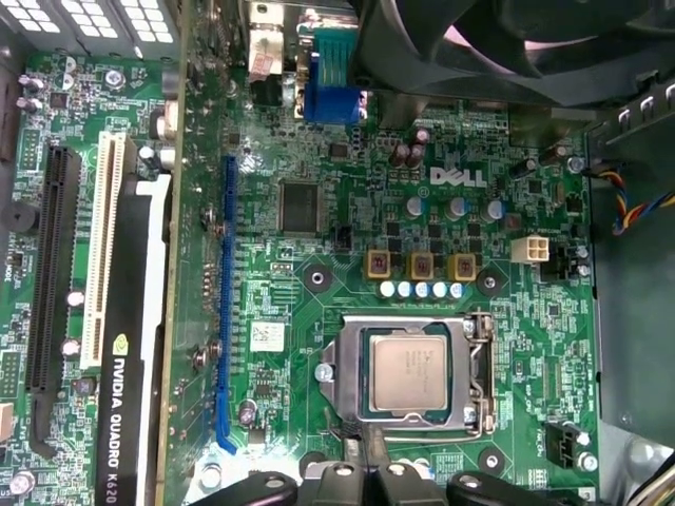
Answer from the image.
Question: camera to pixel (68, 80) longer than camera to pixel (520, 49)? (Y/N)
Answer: Y

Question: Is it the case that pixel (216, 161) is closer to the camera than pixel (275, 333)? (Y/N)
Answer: Y

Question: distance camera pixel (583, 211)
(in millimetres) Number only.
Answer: 194

